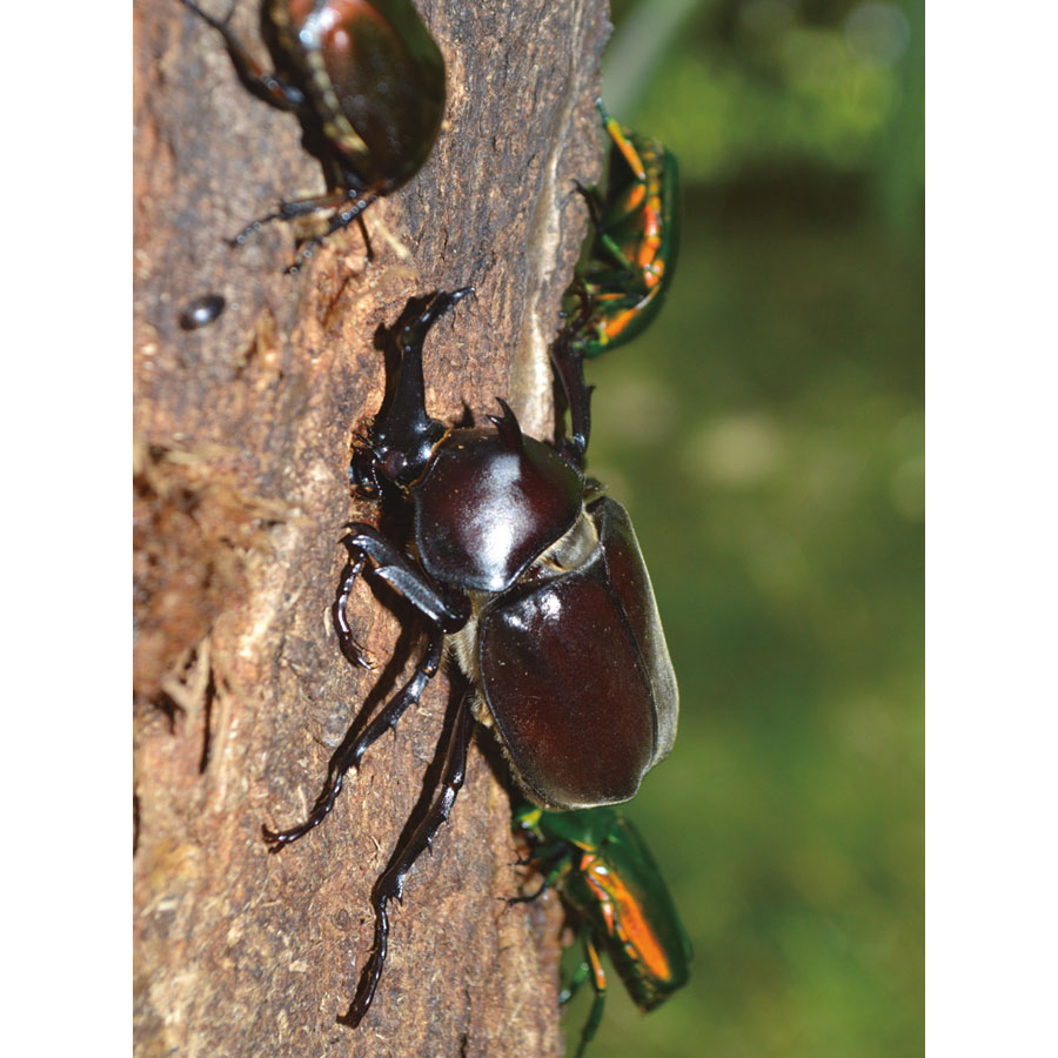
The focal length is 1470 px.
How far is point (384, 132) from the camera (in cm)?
9.9
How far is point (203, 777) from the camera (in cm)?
10.2
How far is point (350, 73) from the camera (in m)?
0.097
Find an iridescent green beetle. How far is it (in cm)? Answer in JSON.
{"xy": [628, 241], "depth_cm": 16.9}
